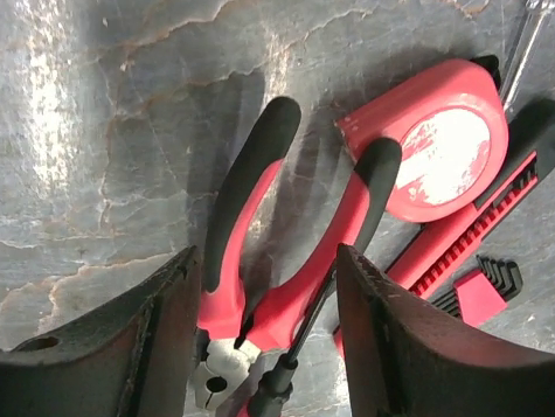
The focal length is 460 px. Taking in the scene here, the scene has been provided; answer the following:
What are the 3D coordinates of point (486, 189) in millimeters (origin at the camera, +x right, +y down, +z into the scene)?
(92, -8, 202)

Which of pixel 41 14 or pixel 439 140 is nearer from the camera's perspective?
pixel 41 14

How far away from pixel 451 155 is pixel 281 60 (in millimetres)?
75

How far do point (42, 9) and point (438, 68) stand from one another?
0.447 feet

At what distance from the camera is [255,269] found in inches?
8.07

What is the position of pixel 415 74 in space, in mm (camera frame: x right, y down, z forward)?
(54, -53, 180)

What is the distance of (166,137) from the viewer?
0.164m

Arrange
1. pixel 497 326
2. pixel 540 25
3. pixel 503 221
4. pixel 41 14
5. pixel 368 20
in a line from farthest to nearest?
pixel 497 326, pixel 503 221, pixel 540 25, pixel 368 20, pixel 41 14

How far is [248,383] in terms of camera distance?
24.0 centimetres

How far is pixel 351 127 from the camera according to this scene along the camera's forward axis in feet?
0.556

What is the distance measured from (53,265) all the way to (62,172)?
0.133 feet

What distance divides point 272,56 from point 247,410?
167mm

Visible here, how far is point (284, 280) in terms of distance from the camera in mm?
213

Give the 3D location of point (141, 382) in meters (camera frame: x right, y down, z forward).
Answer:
(-0.024, 0.031, 0.081)

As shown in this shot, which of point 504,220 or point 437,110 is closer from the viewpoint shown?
point 437,110

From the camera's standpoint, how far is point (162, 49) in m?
0.150

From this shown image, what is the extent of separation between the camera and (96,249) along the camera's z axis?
17.8 centimetres

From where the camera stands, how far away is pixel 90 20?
13.9cm

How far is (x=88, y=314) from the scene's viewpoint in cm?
9.1

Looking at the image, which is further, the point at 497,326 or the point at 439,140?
the point at 497,326

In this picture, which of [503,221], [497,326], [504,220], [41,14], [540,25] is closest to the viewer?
[41,14]

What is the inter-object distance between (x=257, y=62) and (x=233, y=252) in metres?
0.069

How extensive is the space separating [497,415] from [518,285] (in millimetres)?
234
